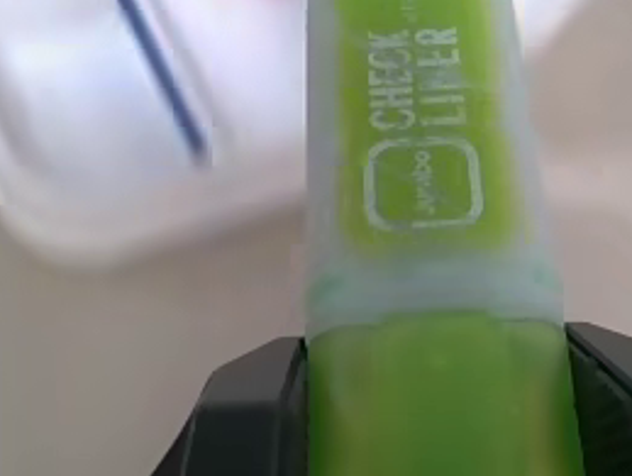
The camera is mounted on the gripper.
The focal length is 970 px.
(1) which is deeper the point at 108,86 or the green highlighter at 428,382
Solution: The point at 108,86.
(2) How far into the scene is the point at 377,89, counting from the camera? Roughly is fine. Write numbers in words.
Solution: Ten centimetres.
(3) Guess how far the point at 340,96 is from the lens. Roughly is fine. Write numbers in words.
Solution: Ten centimetres.
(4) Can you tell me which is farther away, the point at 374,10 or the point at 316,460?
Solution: The point at 374,10.
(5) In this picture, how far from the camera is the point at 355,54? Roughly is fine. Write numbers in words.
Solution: Eleven centimetres.
